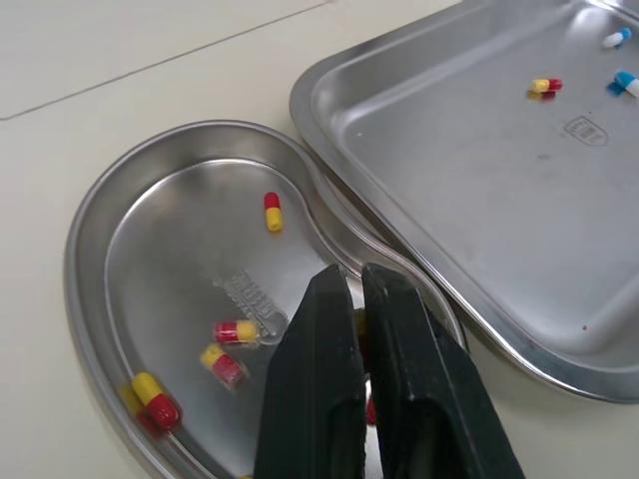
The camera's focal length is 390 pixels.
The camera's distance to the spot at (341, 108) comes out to 8.8 inches.
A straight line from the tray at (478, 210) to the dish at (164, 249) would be 5.9 inches long.
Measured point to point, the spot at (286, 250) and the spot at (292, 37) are 6.7 inches apart.
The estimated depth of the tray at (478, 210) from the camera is 7.7 inches.
